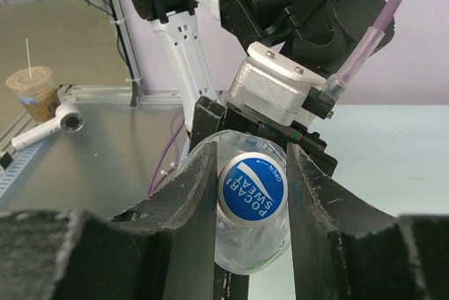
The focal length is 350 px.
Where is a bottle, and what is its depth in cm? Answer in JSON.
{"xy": [252, 214], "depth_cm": 14.1}
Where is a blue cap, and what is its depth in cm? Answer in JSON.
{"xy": [252, 179], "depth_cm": 14.2}
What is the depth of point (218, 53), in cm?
89.4
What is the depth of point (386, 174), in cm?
69.4
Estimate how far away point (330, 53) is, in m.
0.26
